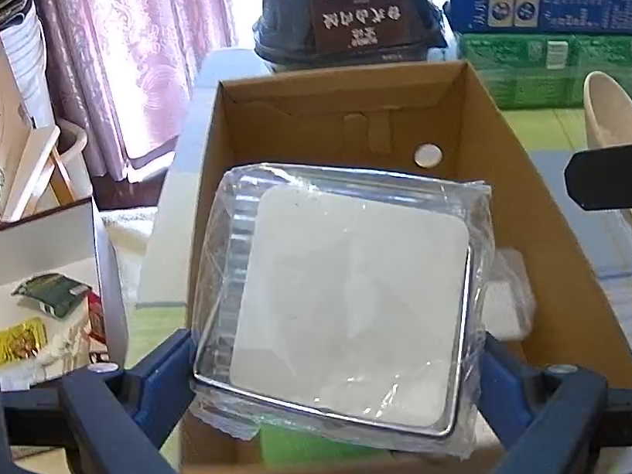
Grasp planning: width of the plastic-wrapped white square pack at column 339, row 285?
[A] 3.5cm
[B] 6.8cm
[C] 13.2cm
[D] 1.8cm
[B] 6.8cm
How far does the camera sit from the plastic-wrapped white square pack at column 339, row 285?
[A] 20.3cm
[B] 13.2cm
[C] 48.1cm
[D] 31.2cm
[B] 13.2cm
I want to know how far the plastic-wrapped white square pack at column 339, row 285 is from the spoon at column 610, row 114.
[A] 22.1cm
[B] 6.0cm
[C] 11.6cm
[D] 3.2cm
[C] 11.6cm
